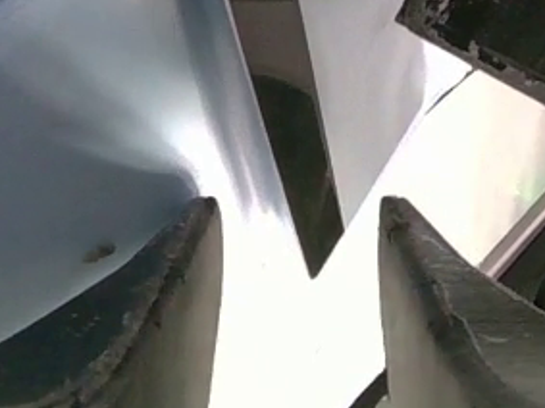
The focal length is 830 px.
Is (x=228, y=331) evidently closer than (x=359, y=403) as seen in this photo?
Yes

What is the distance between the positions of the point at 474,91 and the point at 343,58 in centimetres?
8.2

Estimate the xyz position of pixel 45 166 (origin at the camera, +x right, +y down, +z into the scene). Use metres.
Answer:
(-0.032, -0.006, 0.119)

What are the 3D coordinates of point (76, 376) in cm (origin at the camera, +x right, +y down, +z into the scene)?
(-1.7, 1.5, 7.5)

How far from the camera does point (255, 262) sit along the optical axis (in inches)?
7.31

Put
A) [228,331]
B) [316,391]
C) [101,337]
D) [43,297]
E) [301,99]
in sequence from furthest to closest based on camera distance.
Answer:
[316,391] > [228,331] > [301,99] > [43,297] > [101,337]

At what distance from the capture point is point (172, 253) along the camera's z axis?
0.376 ft

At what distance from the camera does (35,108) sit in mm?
112

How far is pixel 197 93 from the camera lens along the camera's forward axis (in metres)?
0.135

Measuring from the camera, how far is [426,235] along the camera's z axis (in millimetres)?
122

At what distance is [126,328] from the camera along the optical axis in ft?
0.292

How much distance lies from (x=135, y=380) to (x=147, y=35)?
57 millimetres

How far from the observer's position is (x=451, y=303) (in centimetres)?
9.5

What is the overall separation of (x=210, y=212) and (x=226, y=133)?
0.018m

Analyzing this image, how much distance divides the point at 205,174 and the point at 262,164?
1.5 centimetres

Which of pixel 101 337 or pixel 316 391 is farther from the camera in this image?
pixel 316 391

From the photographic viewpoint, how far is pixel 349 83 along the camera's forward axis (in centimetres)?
16.5

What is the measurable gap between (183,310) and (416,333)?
3.1 cm

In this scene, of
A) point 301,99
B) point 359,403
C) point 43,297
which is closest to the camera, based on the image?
point 43,297

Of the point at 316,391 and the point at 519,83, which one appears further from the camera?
the point at 316,391

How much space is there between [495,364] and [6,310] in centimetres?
7.9

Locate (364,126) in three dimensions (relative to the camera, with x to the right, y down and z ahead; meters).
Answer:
(0.020, -0.017, 0.178)

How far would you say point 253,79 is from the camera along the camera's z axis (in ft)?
0.469
